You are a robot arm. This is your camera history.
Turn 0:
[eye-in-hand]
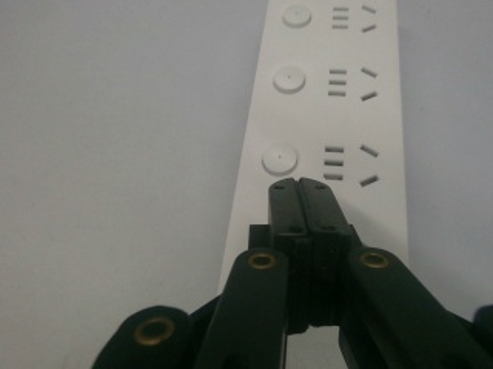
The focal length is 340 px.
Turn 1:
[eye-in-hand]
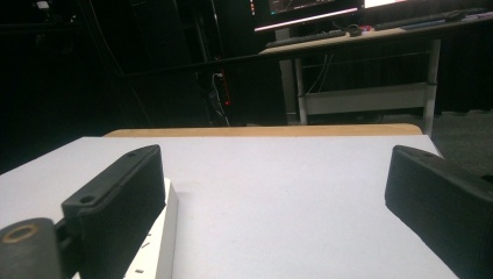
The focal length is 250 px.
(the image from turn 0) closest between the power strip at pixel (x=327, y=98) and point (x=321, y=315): point (x=321, y=315)
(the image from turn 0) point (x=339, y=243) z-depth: 75 mm
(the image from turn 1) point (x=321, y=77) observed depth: 2088 mm
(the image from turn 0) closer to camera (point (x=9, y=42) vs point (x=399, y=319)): point (x=399, y=319)
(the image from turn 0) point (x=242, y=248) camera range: 113 mm
